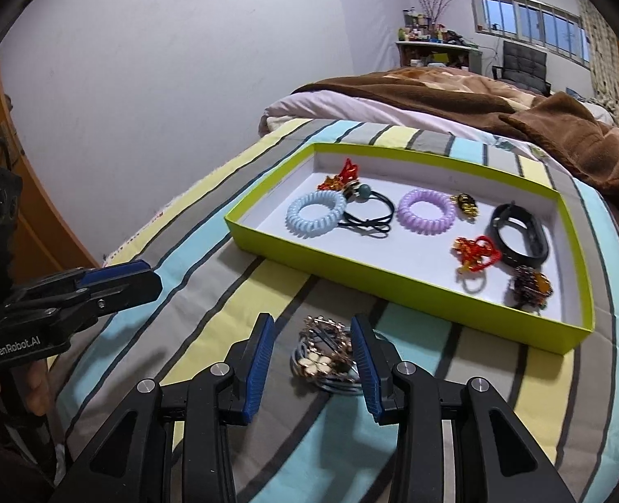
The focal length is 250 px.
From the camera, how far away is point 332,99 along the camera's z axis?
1.932ft

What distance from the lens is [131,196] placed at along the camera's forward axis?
1006 millimetres

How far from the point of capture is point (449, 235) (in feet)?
0.591

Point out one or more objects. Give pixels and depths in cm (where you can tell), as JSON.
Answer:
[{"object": "green tray", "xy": [398, 283], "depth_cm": 13.4}, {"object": "gold-flowered hair tie", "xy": [326, 360]}]

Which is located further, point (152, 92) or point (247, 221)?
point (152, 92)

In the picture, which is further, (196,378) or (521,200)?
(521,200)

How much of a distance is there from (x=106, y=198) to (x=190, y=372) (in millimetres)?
1240

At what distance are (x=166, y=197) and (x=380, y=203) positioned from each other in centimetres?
125.1

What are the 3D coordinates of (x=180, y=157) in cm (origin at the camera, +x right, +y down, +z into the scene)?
(-65.3, -48.0, 109.8)

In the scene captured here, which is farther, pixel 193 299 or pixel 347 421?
pixel 193 299

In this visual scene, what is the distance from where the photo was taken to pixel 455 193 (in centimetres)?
21.5

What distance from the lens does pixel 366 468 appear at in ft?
0.289

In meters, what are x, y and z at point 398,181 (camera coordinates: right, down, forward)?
(0.092, -0.073, 0.244)

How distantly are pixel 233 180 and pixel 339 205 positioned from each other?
6.95 inches

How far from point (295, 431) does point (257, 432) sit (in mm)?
22

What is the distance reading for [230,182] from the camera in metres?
0.320

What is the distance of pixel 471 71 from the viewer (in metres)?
1.427

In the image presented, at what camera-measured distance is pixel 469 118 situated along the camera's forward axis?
491mm
